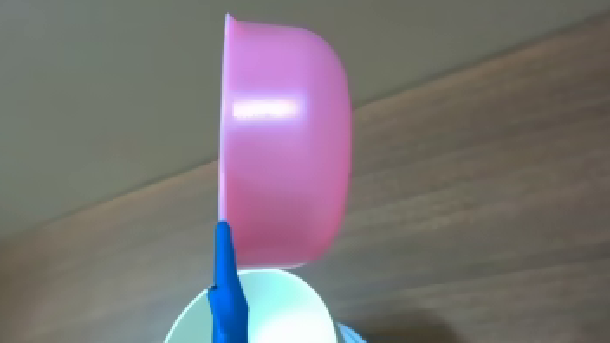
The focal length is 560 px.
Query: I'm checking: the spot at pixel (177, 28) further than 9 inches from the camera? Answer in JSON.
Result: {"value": true}
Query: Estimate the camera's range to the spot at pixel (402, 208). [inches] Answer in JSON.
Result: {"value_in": 21.2}
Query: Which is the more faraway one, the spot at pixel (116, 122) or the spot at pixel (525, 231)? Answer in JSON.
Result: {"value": "spot at pixel (116, 122)"}
